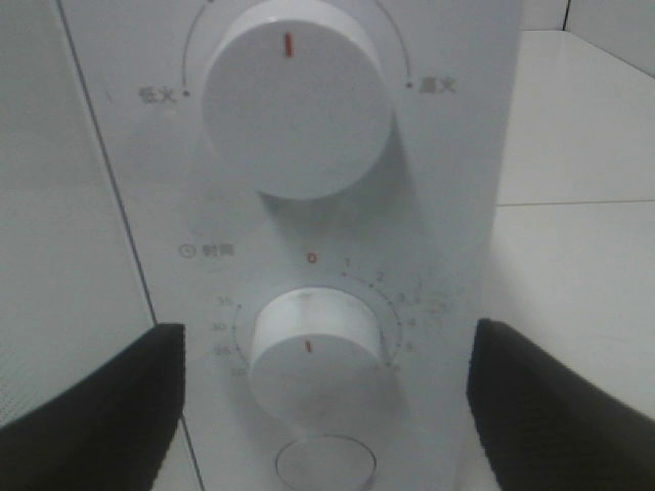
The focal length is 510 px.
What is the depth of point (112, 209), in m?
0.13
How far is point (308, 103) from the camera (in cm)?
9.6
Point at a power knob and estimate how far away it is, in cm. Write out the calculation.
Position in the image: (298, 102)
Edges: (201, 100), (389, 100)
Span in the image = 389 − 201 = 188 px
True span ≈ 3.5 cm
Distance = focal length × true span / span in the image = 510 × 3.5 / 188 = 9.5 cm
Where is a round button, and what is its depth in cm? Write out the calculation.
Position in the image: (325, 465)
Edges: (276, 462), (376, 462)
Span in the image = 376 − 276 = 100 px
True span ≈ 3.5 cm
Distance = focal length × true span / span in the image = 510 × 3.5 / 100 = 17.9 cm
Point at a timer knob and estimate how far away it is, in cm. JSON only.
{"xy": [312, 343], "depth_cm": 12.9}
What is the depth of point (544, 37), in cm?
89.2
